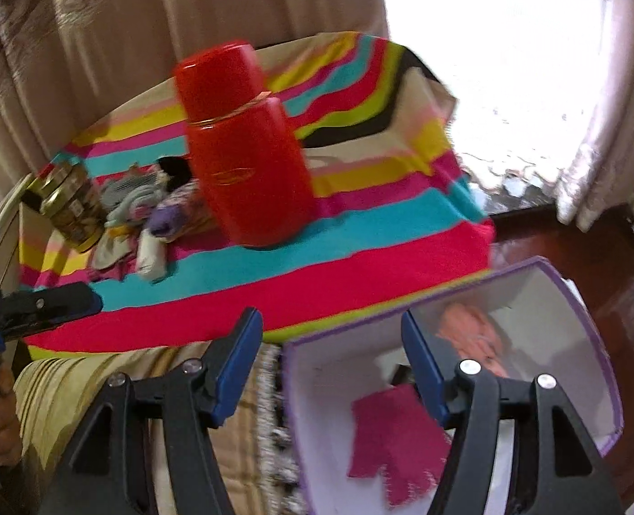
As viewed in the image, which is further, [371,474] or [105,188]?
[105,188]

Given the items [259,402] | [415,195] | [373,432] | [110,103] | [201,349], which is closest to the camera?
[259,402]

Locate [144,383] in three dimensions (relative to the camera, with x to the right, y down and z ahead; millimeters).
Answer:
(-56, 42, 72)

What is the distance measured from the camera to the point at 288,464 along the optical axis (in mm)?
172

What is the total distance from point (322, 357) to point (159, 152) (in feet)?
1.98

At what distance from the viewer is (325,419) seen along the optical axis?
0.926 feet

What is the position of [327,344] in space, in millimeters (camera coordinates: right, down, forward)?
(10, 86, 268)

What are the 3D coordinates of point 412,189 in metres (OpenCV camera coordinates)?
(0.127, -0.090, 0.349)

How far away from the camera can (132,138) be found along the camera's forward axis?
0.57 metres

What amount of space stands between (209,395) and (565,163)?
4.377ft

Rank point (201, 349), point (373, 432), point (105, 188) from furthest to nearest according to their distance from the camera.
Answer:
point (105, 188) → point (373, 432) → point (201, 349)

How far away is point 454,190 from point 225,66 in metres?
0.30

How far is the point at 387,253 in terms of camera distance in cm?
30.3

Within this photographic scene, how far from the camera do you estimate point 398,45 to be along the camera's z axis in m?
0.32

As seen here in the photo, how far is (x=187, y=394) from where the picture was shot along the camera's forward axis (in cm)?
6.7

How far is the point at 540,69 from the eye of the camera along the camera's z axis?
0.53 meters

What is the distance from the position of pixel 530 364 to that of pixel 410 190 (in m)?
0.29

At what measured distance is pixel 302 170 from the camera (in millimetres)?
306

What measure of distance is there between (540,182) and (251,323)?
1351 millimetres

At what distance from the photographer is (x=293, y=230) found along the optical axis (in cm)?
33.1

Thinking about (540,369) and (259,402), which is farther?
(540,369)

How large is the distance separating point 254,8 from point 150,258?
57.5cm

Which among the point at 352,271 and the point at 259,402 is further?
the point at 352,271
